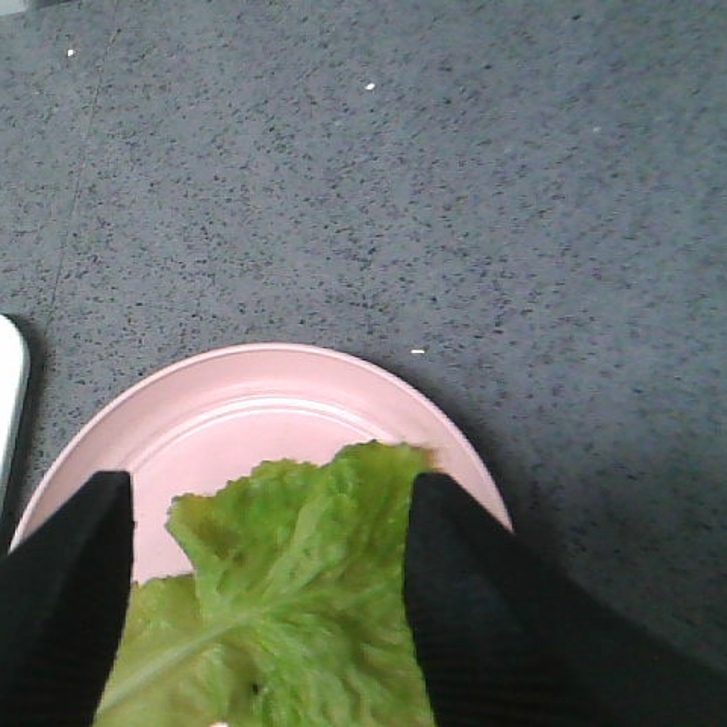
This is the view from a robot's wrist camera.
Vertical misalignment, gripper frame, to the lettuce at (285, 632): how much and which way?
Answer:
11.5 centimeters down
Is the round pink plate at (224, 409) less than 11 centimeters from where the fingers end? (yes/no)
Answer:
no
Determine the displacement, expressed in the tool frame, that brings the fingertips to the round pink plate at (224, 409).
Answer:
1.7 centimeters to the left, 7.0 centimeters down, 18.2 centimeters forward
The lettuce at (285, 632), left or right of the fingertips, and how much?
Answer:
0.6 centimeters to the right
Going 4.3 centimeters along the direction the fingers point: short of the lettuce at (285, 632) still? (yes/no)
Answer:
yes
